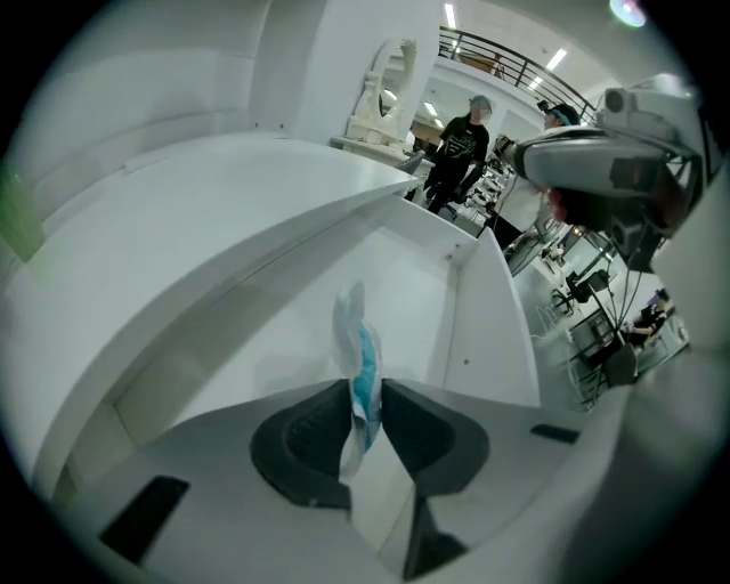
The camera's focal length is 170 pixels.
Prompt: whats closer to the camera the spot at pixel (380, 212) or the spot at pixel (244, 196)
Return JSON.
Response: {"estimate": "spot at pixel (244, 196)"}

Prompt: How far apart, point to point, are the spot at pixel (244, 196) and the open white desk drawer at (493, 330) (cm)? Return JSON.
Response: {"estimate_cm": 25.2}

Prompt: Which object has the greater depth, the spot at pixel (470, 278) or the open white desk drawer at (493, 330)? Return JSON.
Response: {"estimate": "spot at pixel (470, 278)"}

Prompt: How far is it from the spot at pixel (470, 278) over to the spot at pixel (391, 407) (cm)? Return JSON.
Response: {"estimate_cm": 28.6}

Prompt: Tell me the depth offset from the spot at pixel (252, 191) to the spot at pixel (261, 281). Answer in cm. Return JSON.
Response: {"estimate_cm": 10.4}

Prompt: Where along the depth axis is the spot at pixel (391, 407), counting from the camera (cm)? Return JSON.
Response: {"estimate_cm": 8.1}

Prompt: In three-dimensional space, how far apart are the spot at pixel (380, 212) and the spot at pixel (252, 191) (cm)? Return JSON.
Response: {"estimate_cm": 32.6}

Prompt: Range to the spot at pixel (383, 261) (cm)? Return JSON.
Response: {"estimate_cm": 31.3}

